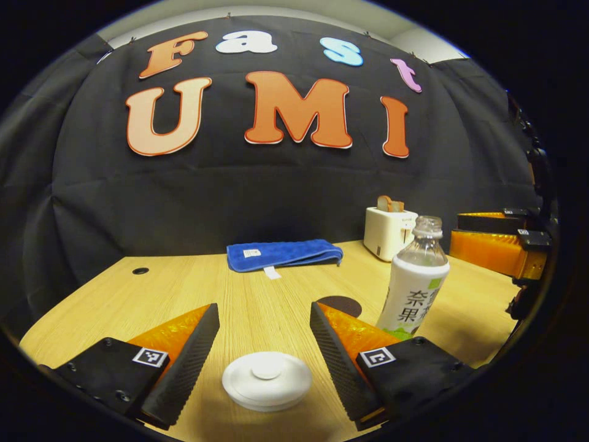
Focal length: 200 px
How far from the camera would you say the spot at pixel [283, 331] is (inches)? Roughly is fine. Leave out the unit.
12

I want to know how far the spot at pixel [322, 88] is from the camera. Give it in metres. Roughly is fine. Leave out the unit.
0.54

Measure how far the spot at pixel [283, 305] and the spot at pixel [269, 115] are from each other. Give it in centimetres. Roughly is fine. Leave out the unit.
61

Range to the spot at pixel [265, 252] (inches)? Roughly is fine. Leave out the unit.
25

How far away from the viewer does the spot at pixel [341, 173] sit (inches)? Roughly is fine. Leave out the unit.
26

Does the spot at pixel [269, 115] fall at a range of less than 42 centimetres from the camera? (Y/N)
N

